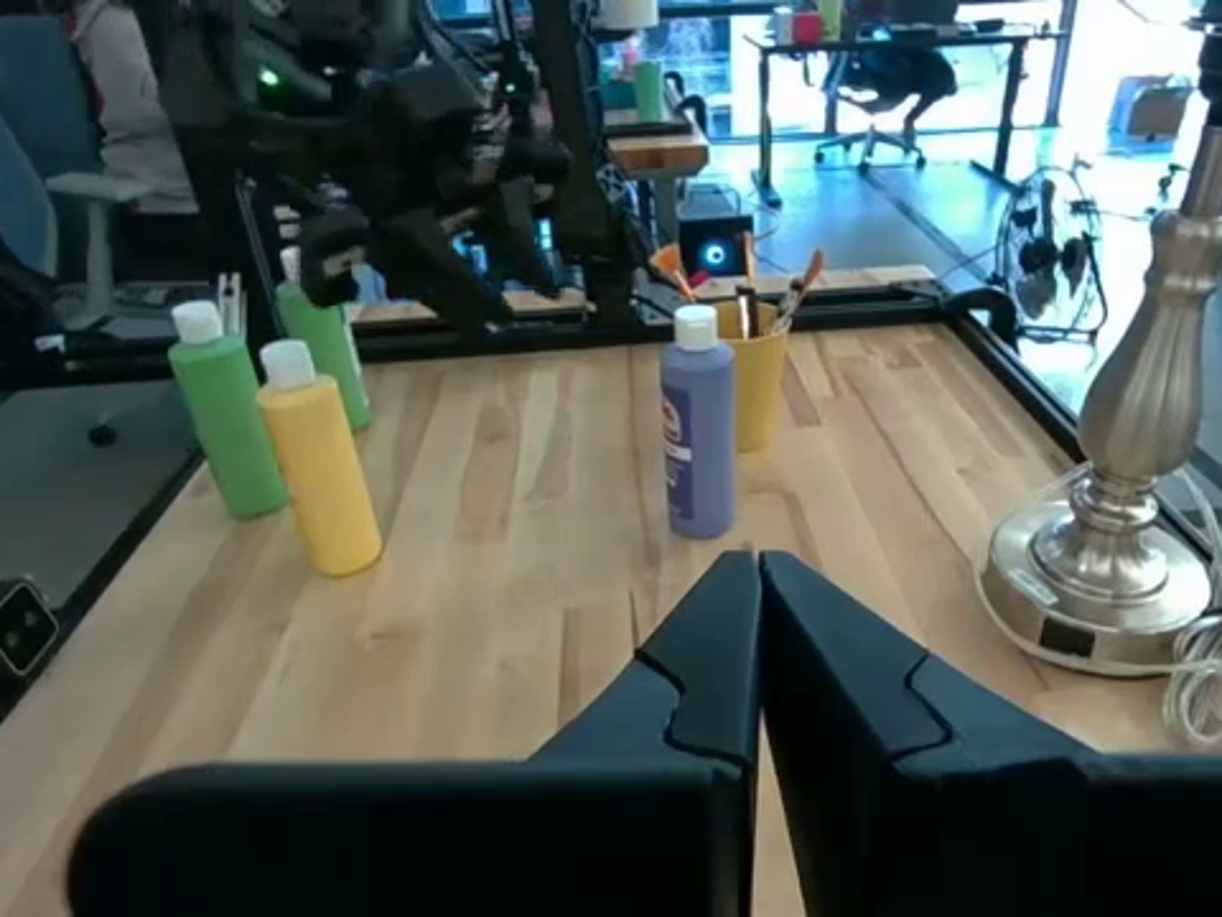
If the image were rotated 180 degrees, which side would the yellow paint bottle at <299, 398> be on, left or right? Right.
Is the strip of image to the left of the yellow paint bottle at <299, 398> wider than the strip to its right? No.
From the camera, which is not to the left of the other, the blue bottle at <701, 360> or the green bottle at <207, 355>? The blue bottle.
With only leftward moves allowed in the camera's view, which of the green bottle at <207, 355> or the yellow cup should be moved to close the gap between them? The yellow cup.
